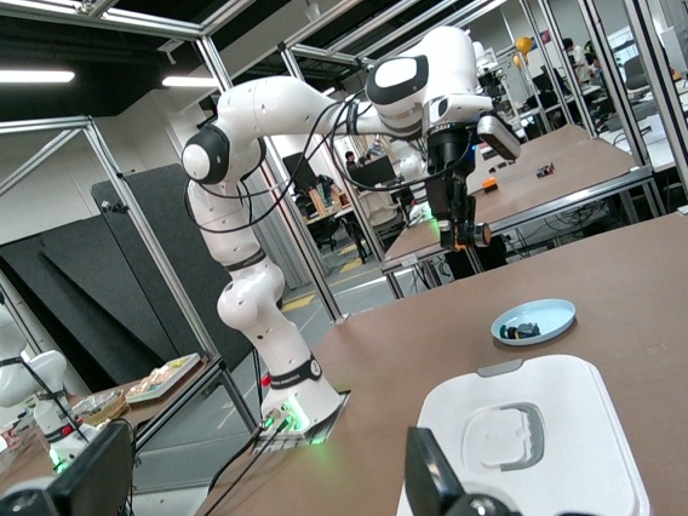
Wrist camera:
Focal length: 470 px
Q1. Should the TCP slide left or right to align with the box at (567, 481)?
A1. right

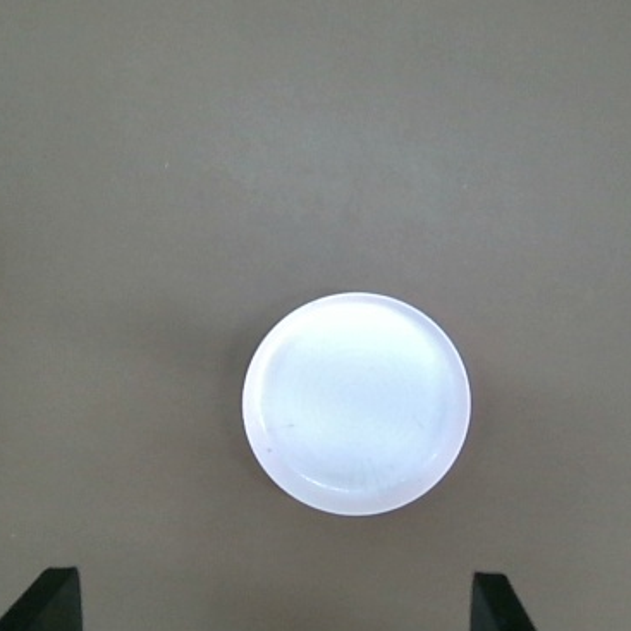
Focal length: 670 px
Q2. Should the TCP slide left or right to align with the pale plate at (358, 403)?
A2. right

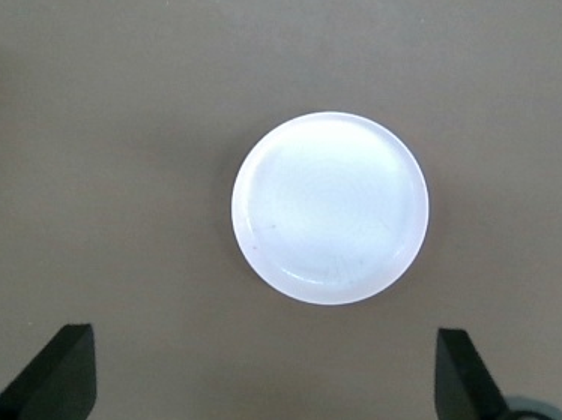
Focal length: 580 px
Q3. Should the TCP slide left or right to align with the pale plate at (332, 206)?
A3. right

